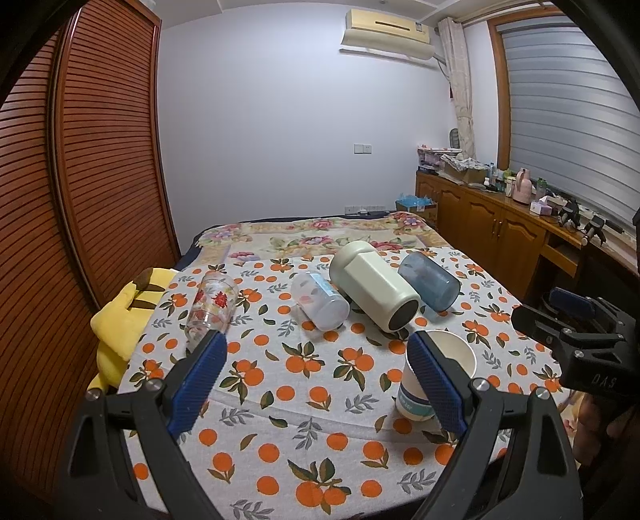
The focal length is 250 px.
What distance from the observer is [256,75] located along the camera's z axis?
5.251ft

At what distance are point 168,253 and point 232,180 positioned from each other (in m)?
1.13

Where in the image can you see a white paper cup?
[415,382]

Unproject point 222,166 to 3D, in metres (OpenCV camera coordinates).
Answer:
(-0.859, -0.892, 1.948)

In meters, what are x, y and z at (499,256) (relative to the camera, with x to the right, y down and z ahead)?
(1.208, -0.066, 1.321)

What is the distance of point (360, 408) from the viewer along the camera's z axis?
0.759 ft

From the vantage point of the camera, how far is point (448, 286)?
337 millimetres

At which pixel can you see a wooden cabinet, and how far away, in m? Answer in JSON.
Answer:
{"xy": [503, 225], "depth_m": 1.246}

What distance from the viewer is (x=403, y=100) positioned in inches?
74.52

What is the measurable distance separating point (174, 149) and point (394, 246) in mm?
2024

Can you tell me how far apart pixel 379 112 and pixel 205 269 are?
2200 millimetres

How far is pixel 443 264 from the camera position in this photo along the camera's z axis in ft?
1.65

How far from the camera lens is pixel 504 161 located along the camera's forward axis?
149.2 centimetres

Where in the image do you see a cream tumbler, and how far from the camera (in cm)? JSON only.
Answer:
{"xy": [372, 286], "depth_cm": 32.5}

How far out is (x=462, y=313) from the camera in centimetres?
35.7

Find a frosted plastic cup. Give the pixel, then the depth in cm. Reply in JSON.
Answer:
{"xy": [320, 300], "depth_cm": 32.2}

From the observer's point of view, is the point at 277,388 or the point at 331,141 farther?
the point at 331,141

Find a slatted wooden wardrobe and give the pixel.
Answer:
(79, 180)

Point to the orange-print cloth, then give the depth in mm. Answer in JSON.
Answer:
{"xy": [311, 400], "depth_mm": 241}

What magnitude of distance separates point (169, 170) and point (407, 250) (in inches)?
87.19

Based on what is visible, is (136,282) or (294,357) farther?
(136,282)

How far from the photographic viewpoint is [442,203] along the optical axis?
190.5 cm

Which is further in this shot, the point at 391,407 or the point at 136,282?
the point at 136,282
